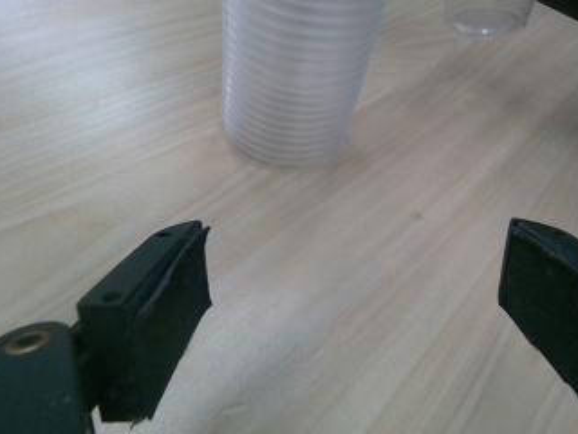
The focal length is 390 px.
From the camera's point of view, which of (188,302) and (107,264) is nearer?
(188,302)

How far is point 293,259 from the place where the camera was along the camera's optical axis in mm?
178

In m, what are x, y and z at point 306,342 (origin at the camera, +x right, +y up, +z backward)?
(0.007, -0.050, -0.155)

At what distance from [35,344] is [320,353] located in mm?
108

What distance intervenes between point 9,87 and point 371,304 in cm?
22.1

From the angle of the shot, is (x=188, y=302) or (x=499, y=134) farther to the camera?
(x=499, y=134)

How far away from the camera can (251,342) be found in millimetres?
152

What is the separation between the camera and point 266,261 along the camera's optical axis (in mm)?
176

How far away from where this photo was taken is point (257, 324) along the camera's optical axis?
0.157 meters

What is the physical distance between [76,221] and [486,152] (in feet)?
0.771

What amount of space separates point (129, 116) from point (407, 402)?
0.196m

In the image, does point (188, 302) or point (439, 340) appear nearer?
point (188, 302)

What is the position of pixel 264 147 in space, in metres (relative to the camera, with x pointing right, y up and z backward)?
(-0.012, 0.035, -0.200)

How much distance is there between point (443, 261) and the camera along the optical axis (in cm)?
18.8

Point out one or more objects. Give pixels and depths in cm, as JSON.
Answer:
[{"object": "single cup", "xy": [486, 17], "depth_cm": 22.7}]

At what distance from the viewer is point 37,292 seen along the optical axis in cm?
15.5

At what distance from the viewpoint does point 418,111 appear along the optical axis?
10.35 inches

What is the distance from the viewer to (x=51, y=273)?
0.160 meters
